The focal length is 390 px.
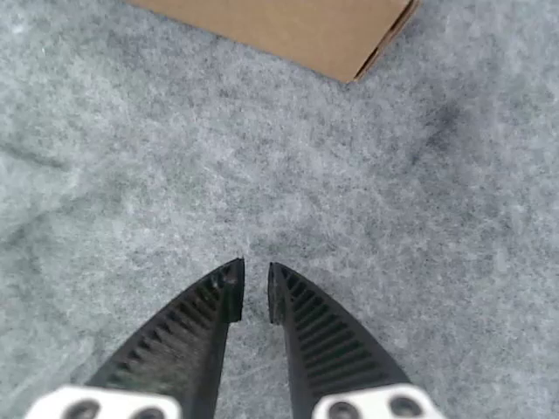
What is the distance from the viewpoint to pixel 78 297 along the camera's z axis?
133 millimetres

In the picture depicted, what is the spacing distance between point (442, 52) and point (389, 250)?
3.20 inches

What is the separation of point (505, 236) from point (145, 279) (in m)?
0.136

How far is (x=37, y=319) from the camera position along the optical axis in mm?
130

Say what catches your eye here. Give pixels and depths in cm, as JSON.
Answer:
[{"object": "box wall", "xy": [288, 26], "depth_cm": 13.2}]

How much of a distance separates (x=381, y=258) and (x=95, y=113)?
11.5 cm

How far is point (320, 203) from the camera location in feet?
0.482

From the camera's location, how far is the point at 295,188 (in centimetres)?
14.6

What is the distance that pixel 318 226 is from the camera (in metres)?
0.146

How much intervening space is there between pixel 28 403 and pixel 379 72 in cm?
16.9

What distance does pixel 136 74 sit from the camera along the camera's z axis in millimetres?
142

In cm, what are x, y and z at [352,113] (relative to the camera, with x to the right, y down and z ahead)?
(2.5, -3.7, 15.1)

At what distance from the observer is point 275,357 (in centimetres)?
14.1

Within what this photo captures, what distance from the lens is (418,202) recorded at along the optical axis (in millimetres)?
151

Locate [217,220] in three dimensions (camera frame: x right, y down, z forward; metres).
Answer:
(-0.025, 0.004, 0.141)
